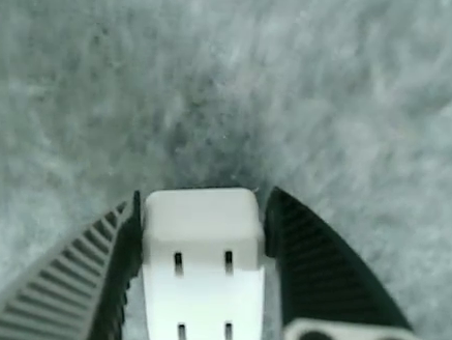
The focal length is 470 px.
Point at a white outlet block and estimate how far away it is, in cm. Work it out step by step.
Pixel: (203, 267)
Endpoints: (144, 279), (263, 279)
Size in pixels = 263 - 144 = 119 px
Actual size ≈ 2.9 cm
Distance = focal length · actual size / size in pixels = 470 · 2.9 / 119 = 11.5 cm
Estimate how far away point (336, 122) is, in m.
0.126
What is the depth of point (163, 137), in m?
0.132
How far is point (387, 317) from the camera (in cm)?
8.0
